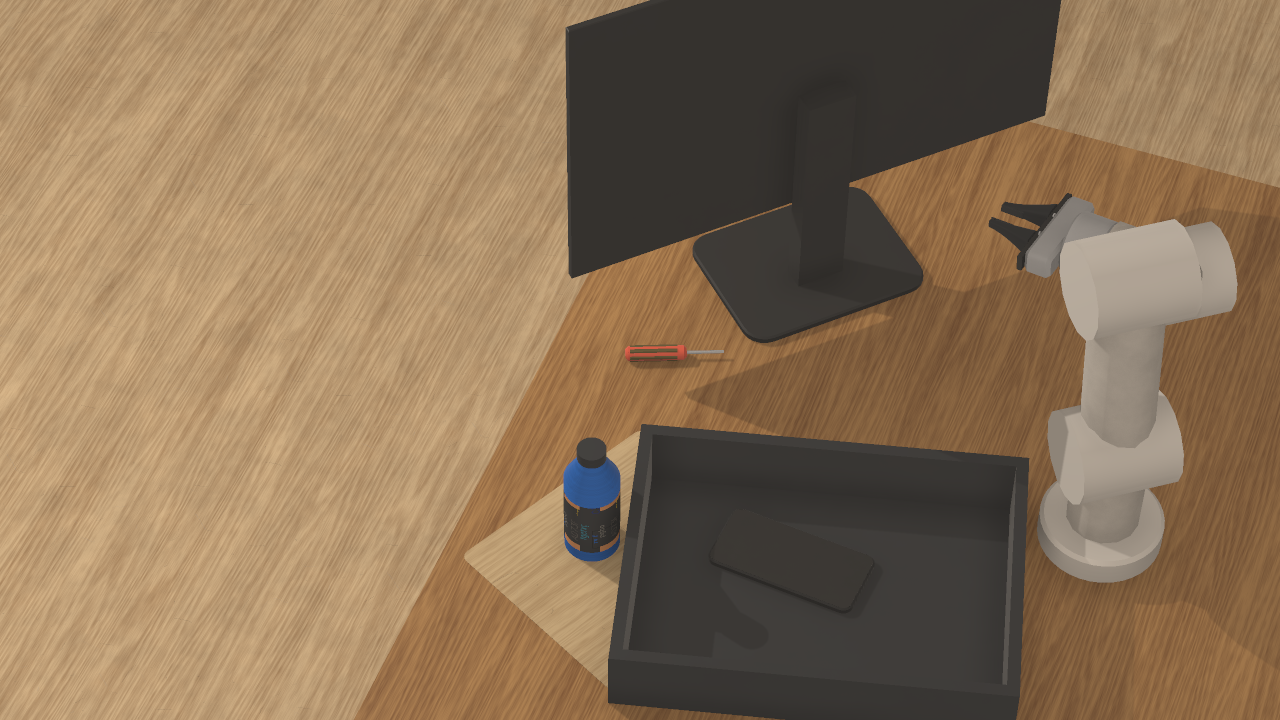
line length the spot at (64, 55) to the monitor at pixel (782, 134) ... 1.86 meters.
camera-to-monitor at pixel (782, 134) distance ... 3.45 meters.
line length the spot at (963, 342) to the screwdriver at pixel (661, 352) ... 0.33 meters.
Distance (the bottle at pixel (591, 503), the spot at (423, 394)) ... 1.28 meters.
